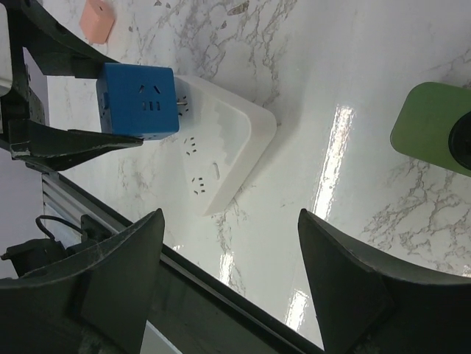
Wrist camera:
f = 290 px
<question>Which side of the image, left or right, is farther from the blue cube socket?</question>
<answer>right</answer>
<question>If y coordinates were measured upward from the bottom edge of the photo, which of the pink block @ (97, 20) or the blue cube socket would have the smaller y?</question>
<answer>the blue cube socket</answer>
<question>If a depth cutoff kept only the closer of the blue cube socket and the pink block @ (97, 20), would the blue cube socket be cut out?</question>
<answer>no</answer>
